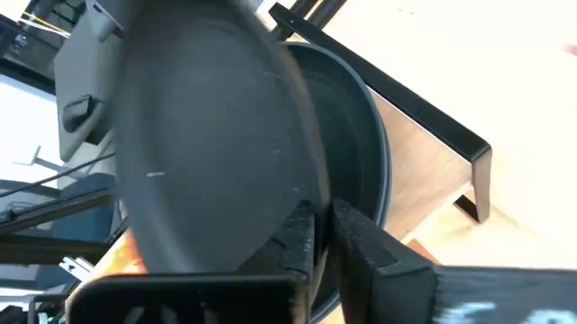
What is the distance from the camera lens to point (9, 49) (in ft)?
8.034

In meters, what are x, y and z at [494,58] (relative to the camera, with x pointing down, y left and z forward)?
(-0.109, -0.211, 0.304)

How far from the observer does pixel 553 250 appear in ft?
0.768

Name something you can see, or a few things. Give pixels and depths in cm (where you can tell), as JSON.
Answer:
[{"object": "plates", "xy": [353, 144]}, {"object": "shelf board", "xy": [424, 171], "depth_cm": 16.5}]

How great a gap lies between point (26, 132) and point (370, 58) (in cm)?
326.8

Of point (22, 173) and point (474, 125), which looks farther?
point (22, 173)

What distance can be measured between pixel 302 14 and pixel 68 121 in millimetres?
636

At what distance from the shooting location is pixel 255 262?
63 millimetres

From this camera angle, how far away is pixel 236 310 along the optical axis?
3.6 cm

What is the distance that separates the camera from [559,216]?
0.239m

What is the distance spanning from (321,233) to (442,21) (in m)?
0.360

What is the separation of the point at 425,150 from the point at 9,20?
10.704ft

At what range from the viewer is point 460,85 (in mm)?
315

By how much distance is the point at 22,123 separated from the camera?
2.544 m

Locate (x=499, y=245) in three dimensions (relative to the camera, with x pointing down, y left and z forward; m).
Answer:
(0.072, -0.181, 0.255)

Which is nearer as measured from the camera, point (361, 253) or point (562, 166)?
point (361, 253)

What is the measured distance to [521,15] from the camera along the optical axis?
0.302m
